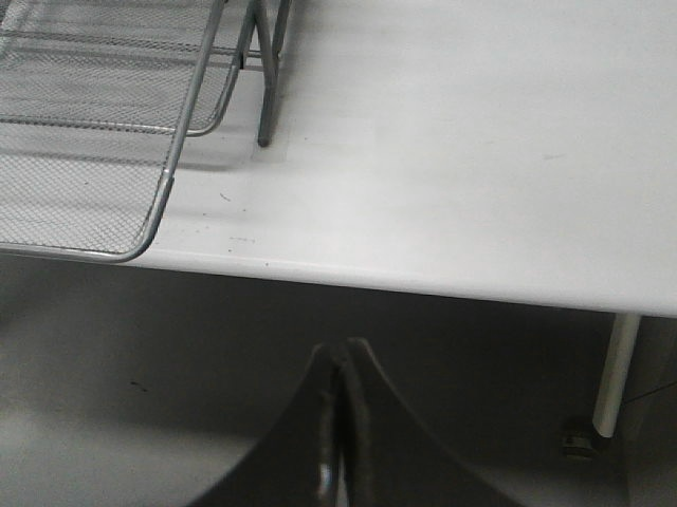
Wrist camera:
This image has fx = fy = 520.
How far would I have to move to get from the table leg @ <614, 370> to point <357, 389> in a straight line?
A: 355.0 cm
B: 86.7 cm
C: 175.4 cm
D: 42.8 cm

B: 86.7 cm

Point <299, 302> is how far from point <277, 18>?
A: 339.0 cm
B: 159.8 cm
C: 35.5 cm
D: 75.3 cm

D: 75.3 cm

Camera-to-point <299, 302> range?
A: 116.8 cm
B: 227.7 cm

A: 116.8 cm

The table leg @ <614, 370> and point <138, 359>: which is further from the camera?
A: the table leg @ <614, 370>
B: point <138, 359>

B: point <138, 359>

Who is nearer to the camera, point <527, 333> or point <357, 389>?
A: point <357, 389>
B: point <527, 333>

A: point <357, 389>

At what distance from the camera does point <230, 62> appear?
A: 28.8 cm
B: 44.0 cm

B: 44.0 cm

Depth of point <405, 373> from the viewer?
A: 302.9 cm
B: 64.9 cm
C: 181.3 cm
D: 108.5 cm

D: 108.5 cm

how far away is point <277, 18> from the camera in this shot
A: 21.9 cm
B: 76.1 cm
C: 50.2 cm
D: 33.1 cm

C: 50.2 cm

